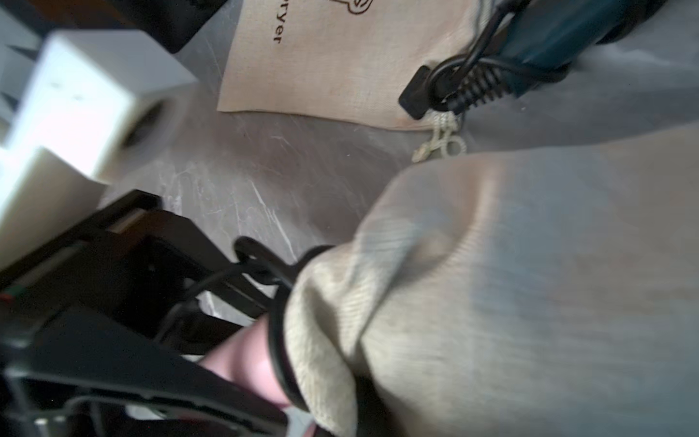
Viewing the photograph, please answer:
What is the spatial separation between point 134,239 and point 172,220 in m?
0.02

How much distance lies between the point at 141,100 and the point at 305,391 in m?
0.07

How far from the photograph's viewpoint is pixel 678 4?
15.1 centimetres

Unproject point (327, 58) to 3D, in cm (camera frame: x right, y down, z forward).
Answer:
(-1.8, -11.8, 25.5)

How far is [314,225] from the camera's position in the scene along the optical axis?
24.9cm

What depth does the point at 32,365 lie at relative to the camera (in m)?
0.09

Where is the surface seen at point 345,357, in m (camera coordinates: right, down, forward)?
(-0.001, 0.033, 0.083)

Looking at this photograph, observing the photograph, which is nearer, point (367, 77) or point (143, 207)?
point (143, 207)

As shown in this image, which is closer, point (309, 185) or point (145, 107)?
point (145, 107)

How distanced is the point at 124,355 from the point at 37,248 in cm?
5.0

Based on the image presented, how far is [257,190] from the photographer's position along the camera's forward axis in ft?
0.94

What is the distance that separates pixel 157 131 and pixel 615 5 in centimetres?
18.3

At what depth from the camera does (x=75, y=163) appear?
0.08 metres

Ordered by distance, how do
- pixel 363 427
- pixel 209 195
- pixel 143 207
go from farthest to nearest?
pixel 209 195 → pixel 143 207 → pixel 363 427

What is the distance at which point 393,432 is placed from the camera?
0.08 metres

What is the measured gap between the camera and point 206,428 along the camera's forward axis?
0.386 ft

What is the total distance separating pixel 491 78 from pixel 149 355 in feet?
0.58

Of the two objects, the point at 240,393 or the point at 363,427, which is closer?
the point at 363,427

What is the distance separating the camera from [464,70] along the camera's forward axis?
0.15 meters

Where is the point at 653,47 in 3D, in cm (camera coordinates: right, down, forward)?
(14.6, -7.6, 15.4)

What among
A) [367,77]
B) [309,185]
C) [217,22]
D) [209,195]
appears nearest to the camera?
[367,77]

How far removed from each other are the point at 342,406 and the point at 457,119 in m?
0.17

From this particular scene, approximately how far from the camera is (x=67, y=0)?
0.08 metres
